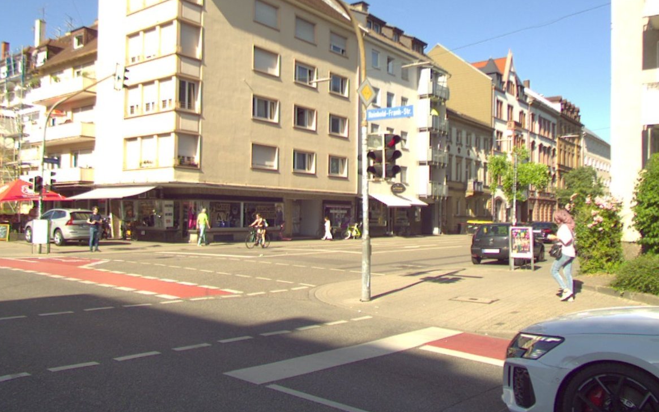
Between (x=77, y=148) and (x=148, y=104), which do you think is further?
(x=77, y=148)

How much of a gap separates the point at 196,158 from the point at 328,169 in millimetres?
11303

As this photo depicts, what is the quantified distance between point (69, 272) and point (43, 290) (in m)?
4.10

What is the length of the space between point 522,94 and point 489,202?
17.3 meters

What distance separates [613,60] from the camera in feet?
56.9

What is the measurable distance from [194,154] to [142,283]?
17.0m

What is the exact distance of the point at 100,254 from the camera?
22.3m

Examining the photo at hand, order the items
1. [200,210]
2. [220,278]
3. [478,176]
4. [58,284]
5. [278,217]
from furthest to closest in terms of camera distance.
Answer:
[478,176], [278,217], [200,210], [220,278], [58,284]

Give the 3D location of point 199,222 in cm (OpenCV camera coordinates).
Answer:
(-634, 77, 2724)

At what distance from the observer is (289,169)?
3464 cm

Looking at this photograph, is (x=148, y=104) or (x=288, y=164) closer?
(x=148, y=104)

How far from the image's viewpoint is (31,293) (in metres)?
10.3

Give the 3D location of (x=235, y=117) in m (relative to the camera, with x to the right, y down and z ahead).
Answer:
(-5.20, -4.79, 30.91)

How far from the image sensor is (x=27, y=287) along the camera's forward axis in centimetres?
1115

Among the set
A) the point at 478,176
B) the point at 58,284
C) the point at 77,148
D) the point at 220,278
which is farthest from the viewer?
the point at 478,176

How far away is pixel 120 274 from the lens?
46.8 feet

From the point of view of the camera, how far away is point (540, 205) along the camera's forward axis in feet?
245

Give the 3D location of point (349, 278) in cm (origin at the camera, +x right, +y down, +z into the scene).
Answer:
(52, 187, 1510)

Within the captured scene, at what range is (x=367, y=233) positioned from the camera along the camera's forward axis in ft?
134

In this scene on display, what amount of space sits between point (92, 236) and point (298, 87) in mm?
17579

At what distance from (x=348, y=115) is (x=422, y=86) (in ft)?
35.8

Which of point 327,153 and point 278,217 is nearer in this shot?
point 278,217

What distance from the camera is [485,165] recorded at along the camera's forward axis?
60.1 metres
